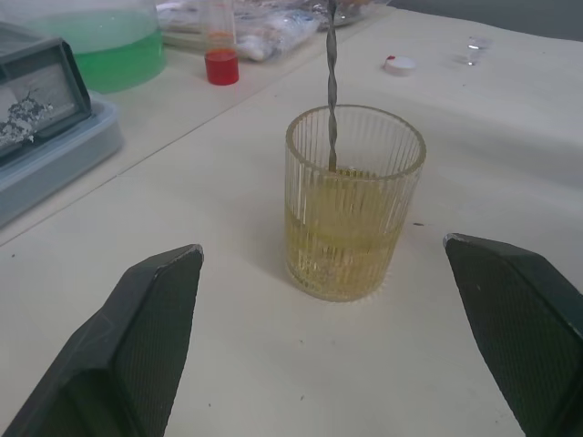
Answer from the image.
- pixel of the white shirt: Not in this picture.
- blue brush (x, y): Blue brush not found.
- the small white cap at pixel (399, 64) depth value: 44.4 centimeters.
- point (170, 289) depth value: 7.7 centimeters.
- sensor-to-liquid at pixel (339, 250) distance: 18.5 centimeters.
